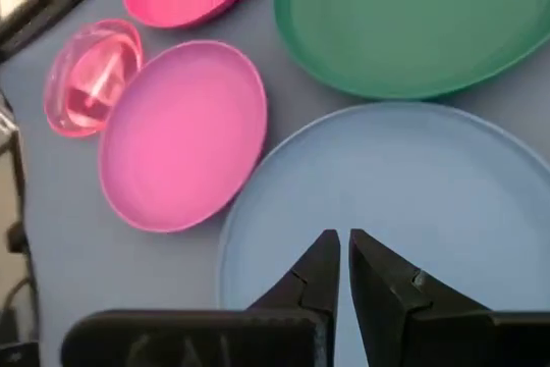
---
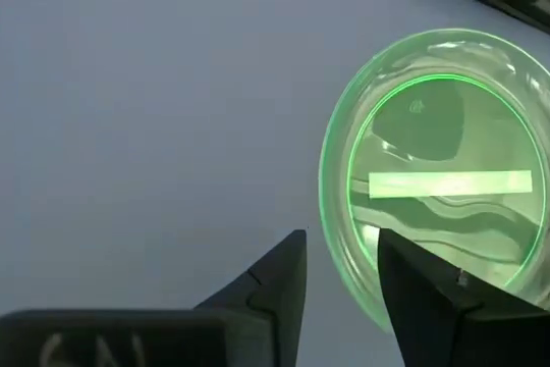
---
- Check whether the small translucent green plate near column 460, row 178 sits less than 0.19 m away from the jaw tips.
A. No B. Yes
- B.
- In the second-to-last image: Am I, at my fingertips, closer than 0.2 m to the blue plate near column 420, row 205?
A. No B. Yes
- B.
